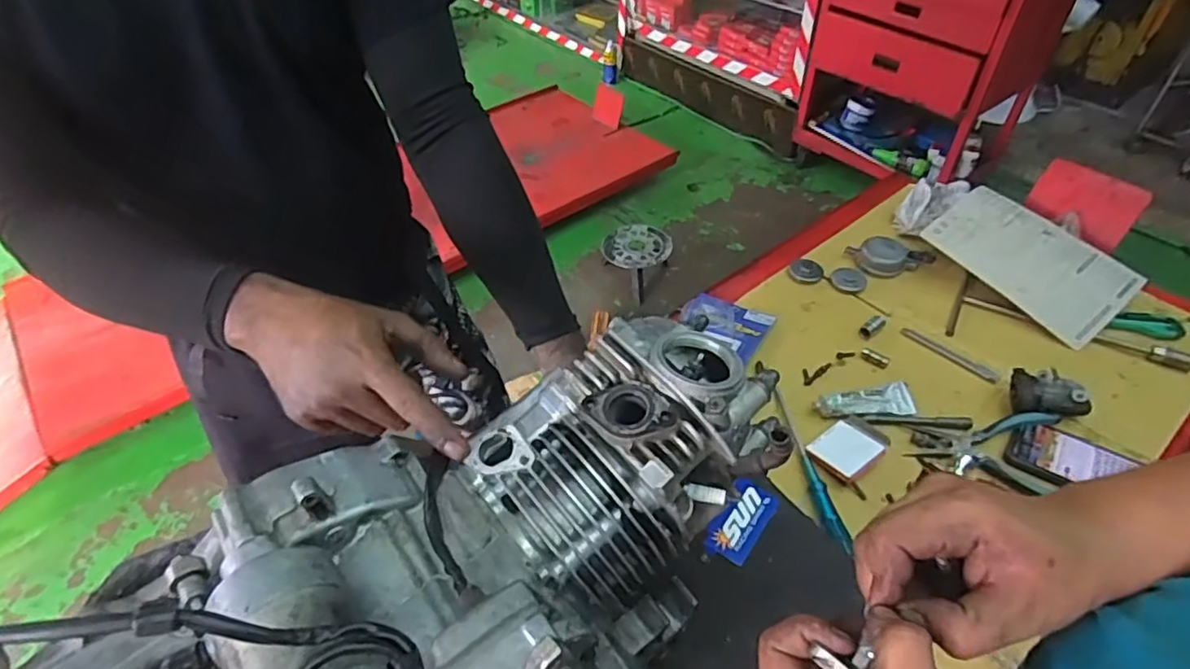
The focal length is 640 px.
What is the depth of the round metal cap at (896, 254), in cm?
102.2
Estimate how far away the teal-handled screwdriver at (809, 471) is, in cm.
76.6
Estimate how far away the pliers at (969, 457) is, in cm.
78.1
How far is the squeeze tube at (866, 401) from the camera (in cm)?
82.7
